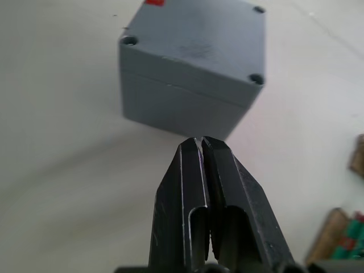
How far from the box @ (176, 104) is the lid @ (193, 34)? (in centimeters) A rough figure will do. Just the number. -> 4
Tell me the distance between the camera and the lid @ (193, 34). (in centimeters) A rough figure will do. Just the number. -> 11
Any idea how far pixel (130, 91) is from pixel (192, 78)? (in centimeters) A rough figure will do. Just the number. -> 4
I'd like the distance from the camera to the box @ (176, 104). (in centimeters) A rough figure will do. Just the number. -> 12
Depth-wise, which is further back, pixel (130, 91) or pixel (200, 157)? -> pixel (130, 91)
